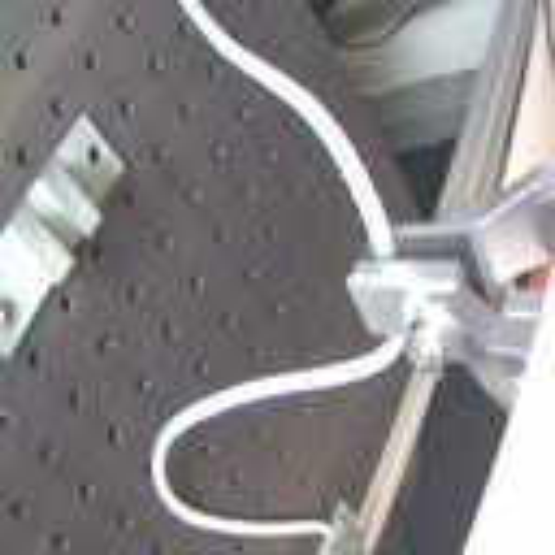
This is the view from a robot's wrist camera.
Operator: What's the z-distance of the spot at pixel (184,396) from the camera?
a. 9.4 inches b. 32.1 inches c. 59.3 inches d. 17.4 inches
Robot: a
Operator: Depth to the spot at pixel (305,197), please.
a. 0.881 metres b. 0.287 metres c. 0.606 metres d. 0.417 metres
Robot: b
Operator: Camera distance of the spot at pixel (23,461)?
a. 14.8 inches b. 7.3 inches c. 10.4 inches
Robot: b
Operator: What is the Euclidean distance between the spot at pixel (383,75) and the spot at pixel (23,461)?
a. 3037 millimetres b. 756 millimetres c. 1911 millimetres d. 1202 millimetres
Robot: d
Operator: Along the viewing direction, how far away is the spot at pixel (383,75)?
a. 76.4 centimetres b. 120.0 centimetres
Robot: b
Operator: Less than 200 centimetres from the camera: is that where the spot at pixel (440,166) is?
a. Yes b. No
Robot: a
